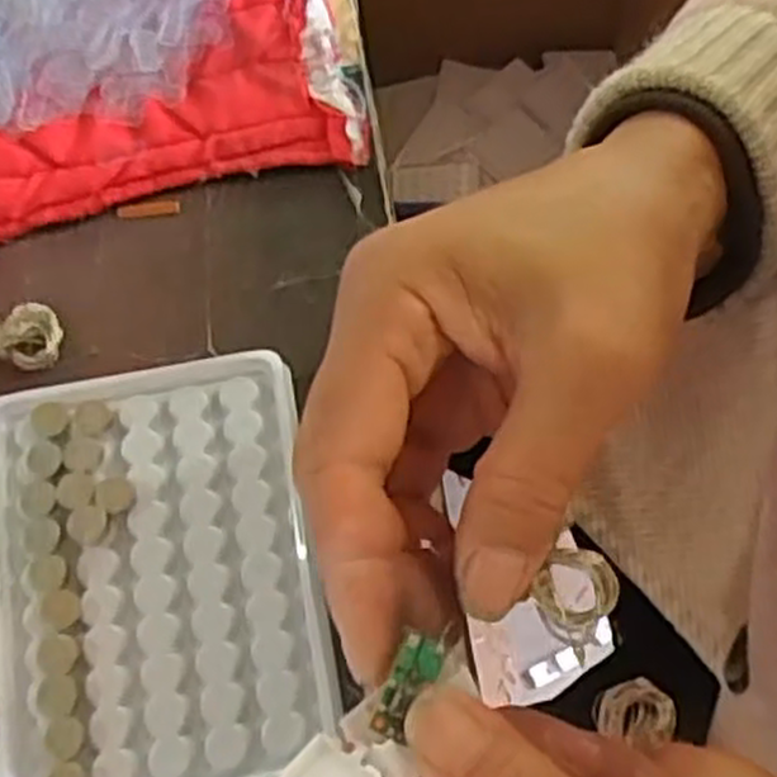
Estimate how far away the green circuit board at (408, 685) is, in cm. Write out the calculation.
Endpoints: (432, 636), (381, 741)
True size ≈ 2.4 cm
Apparent size = sqrt((432 - 381)^2 + (741 - 636)^2) = 117 px
Focal length ≈ 980 px
Depth = focal length * true size / apparent size = 980 * 2.4 / 117 = 20.1 cm
